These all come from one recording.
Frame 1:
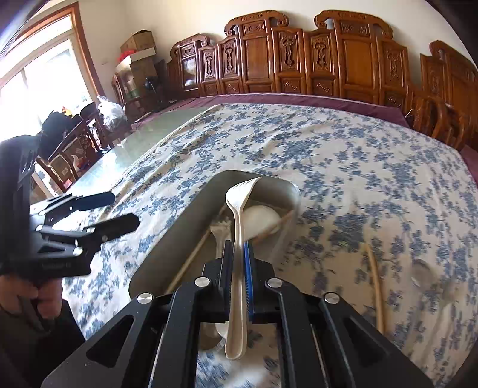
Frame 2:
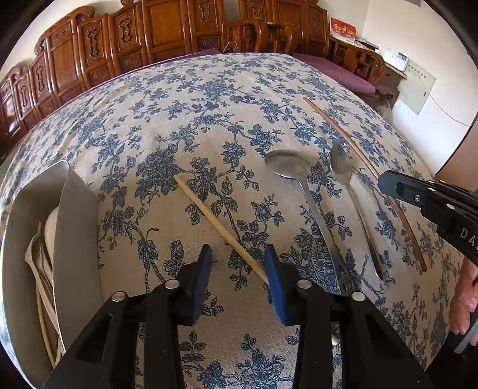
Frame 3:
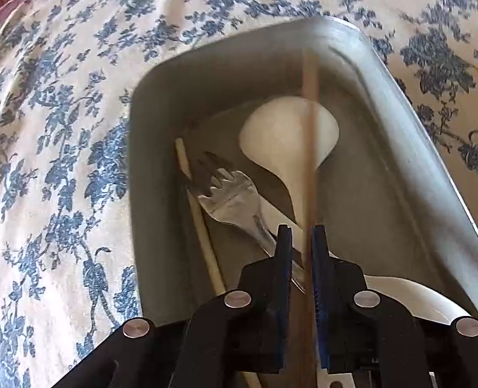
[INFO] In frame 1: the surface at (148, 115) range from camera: 55 inches
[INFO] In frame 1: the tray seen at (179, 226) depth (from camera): 8 inches
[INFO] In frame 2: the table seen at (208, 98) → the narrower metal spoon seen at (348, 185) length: 9 inches
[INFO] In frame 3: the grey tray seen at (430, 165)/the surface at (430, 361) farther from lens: the grey tray seen at (430, 165)
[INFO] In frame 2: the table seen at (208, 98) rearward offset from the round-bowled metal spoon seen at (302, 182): 3 inches
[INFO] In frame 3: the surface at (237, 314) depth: 3 inches
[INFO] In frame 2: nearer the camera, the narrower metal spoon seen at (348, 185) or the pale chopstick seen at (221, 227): the pale chopstick
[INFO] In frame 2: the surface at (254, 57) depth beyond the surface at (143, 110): 7 inches
